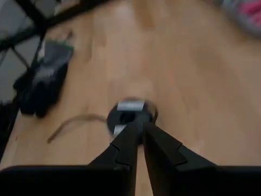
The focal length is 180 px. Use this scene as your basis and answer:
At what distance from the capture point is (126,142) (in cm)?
7.5

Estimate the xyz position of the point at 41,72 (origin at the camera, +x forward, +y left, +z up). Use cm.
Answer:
(41.9, 21.7, 6.1)

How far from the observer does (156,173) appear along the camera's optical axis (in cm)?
7.8

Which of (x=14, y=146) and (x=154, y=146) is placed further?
(x=14, y=146)

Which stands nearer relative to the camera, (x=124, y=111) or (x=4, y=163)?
(x=124, y=111)

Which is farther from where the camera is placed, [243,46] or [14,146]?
[14,146]

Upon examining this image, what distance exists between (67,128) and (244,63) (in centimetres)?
32.6

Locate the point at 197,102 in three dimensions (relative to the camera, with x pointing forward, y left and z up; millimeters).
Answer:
(273, -101, -7)

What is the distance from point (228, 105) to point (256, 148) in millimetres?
64

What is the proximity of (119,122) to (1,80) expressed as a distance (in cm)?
257.8

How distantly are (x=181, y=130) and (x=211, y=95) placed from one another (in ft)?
0.234

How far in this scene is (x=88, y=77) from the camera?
1.317ft

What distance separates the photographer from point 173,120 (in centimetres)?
26.9

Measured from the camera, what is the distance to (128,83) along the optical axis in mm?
348

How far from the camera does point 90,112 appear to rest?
338mm

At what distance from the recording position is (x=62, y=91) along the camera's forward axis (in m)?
0.405

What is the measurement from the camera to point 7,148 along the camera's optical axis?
14.24 inches

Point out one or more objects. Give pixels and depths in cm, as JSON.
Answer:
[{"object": "coil", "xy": [131, 112], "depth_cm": 26.1}]
